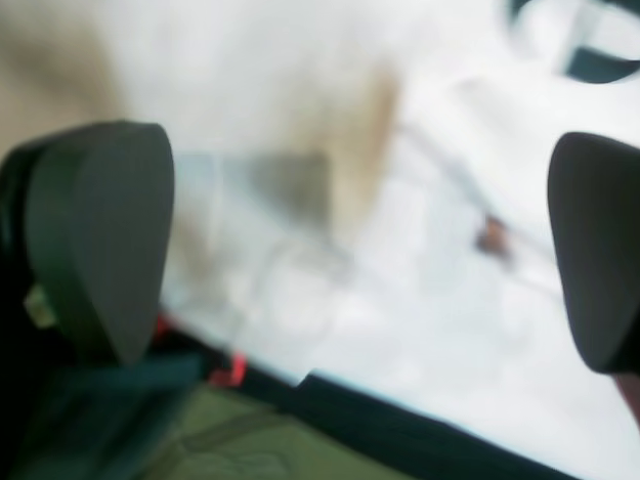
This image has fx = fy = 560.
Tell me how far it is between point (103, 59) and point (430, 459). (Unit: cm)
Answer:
Best guess: 21.1 cm.
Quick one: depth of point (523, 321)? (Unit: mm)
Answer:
Depth: 217 mm.
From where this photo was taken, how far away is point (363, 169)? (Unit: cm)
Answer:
Close to 20.6 cm.
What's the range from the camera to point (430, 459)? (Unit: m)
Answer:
About 0.250 m from the camera.
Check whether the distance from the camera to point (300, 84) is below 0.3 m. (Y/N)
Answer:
Y.
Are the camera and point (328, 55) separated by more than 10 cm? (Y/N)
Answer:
Y.
